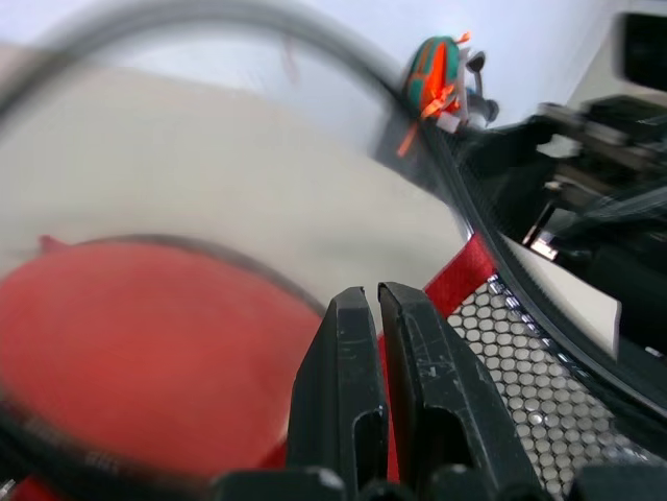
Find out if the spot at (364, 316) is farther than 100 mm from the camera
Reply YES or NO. NO
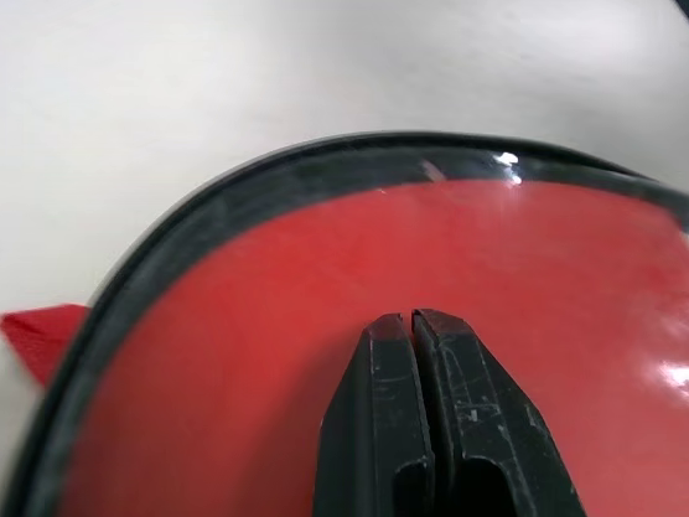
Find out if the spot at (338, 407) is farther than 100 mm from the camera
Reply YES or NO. NO
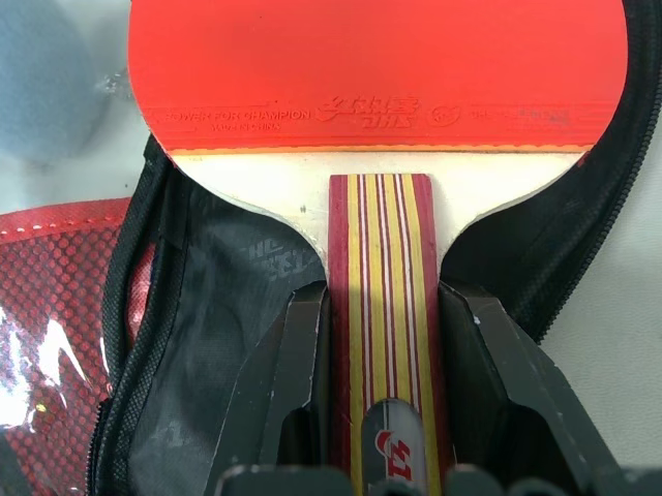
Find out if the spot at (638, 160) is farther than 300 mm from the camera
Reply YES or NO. NO
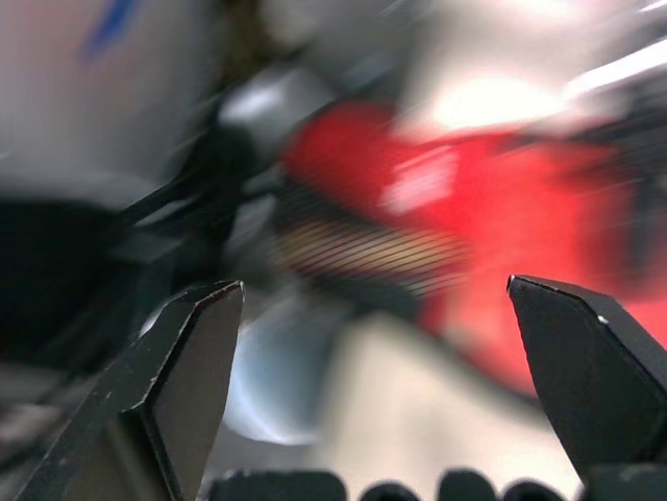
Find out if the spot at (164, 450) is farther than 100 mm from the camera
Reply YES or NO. NO
